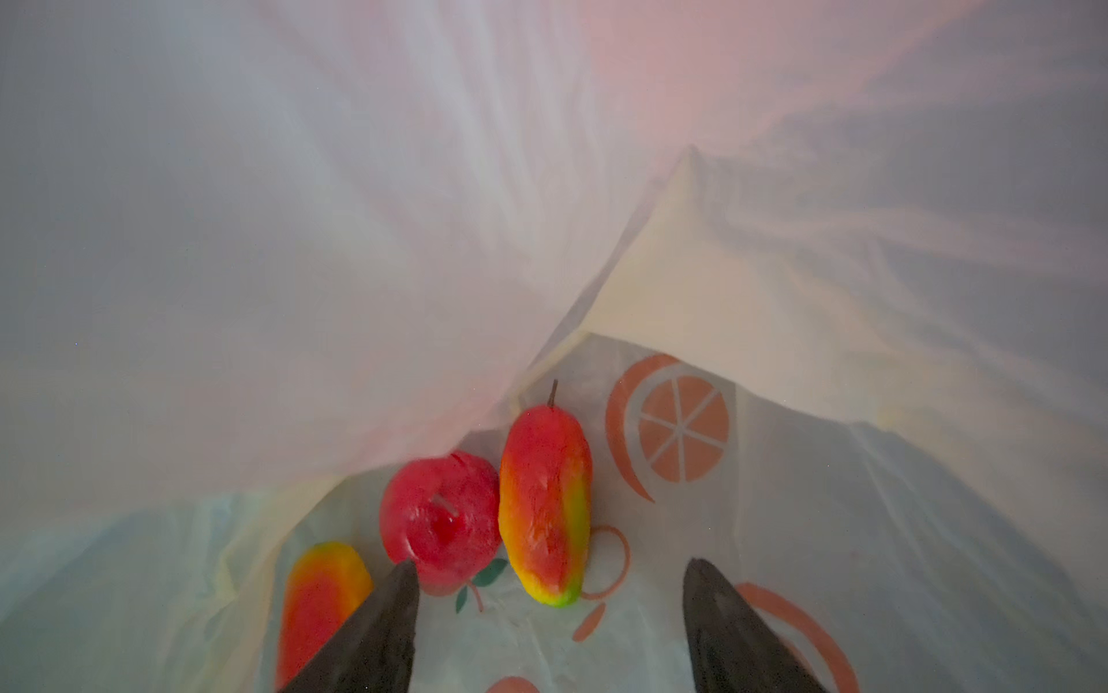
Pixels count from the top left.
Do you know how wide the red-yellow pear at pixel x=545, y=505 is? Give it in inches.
about 1.7 in
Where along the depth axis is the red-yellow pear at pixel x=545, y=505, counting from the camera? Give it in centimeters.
about 18.0 cm
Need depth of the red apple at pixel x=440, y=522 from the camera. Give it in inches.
about 7.7 in
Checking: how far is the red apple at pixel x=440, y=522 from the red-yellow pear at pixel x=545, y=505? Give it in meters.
about 0.057 m
